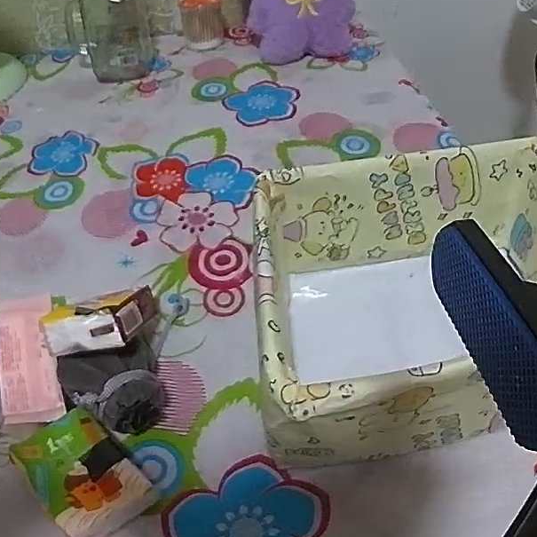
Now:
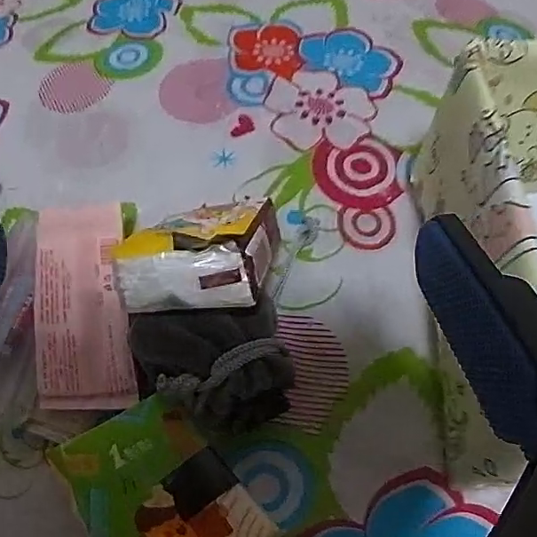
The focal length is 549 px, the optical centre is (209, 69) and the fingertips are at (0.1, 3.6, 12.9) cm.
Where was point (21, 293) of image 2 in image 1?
out of view
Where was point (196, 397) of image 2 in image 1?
[97, 406]
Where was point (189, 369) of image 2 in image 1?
[91, 389]
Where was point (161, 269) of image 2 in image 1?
[69, 327]
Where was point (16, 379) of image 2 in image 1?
out of view
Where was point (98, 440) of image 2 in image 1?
[40, 437]
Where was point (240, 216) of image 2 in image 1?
[119, 296]
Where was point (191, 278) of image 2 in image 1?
[85, 331]
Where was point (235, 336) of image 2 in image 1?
[119, 368]
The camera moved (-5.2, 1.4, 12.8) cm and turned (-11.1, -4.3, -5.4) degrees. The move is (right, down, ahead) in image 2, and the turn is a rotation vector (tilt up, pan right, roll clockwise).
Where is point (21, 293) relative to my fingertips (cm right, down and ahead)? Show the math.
Match in image 1: out of view, so can't triangulate
Depth ≈ 22.6 cm
Right of the camera ≈ -8.6 cm
Down from the camera ≈ 10.3 cm
From the fingertips = (right, down, depth) - fingertips = (-8.6, 10.3, 22.6) - (0.1, 3.6, 12.9) = (-8.7, 6.7, 9.7) cm
Would the fingertips close on that exact spot? no
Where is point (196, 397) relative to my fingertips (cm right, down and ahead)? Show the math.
Match in image 1: (97, 406)
Lens distortion: too large to triangulate
Depth ≈ 16.8 cm
Right of the camera ≈ -0.5 cm
Down from the camera ≈ 11.5 cm
From the fingertips = (right, down, depth) - fingertips = (-0.5, 11.5, 16.8) - (0.1, 3.6, 12.9) = (-0.6, 7.9, 3.9) cm
Would the fingertips close on that exact spot? no
